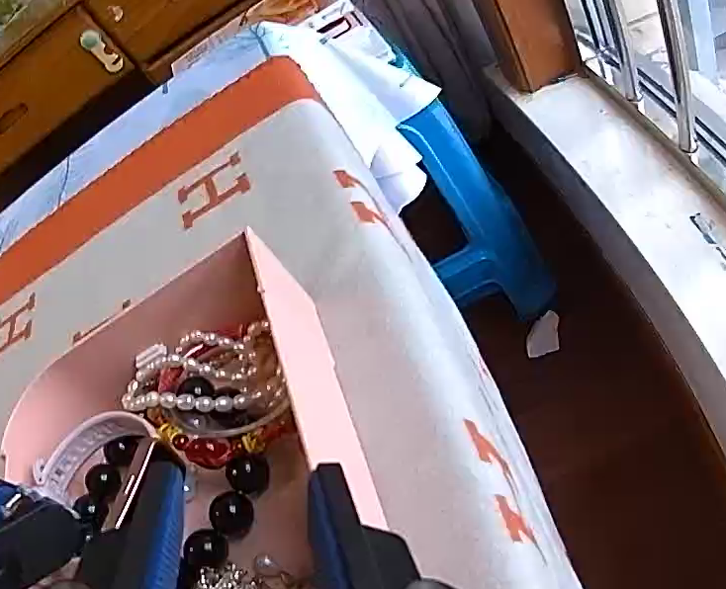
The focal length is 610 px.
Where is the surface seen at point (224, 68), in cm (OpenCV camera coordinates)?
(-10.4, -18.1, 44.8)

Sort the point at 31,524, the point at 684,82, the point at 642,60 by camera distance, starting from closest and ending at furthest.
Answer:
the point at 31,524 < the point at 684,82 < the point at 642,60

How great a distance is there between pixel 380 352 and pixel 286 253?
81mm

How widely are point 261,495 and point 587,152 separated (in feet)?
2.180

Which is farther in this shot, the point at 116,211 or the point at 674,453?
the point at 674,453

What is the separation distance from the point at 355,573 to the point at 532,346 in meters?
0.896

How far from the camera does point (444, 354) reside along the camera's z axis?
0.216 meters

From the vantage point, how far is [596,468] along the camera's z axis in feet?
2.537

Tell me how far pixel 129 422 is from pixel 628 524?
711 millimetres

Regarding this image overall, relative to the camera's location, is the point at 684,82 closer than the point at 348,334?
No

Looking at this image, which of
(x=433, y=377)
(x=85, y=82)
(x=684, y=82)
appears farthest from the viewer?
(x=85, y=82)

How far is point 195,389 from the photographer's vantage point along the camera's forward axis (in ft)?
0.715

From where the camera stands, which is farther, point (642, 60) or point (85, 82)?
point (85, 82)

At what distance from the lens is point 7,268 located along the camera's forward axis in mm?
430

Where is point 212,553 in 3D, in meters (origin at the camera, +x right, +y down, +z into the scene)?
(-0.047, 0.085, 0.181)

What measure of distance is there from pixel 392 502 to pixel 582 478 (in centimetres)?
69.2

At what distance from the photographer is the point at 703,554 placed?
2.059 feet

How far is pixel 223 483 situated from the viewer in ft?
0.673

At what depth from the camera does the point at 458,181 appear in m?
0.827

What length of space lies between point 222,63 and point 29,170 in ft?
2.716

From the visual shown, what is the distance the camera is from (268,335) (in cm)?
23.0

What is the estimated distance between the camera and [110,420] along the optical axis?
0.218 m

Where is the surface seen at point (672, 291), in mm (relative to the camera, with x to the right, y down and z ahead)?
(320, -7, 563)
